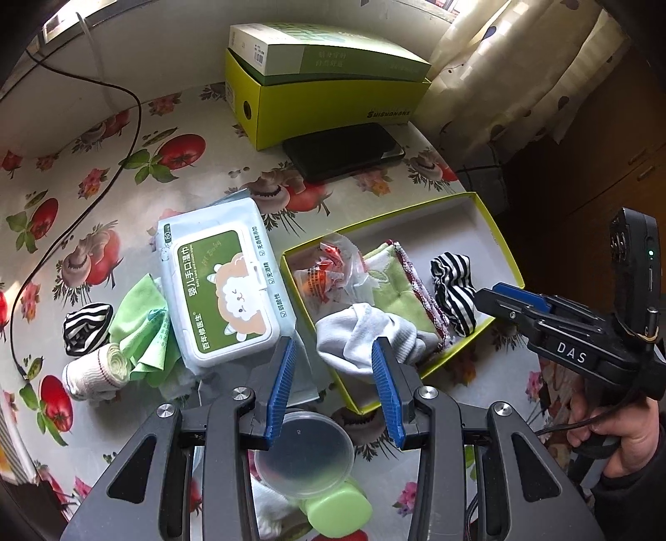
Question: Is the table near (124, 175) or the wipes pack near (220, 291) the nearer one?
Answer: wipes pack

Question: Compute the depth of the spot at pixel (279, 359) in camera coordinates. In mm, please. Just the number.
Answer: 100

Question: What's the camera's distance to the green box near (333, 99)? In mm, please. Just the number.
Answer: 257

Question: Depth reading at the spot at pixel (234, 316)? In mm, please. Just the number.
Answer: 156

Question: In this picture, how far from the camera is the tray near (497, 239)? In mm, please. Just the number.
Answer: 299

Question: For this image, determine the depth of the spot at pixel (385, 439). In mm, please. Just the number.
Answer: 215

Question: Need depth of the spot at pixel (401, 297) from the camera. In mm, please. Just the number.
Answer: 227

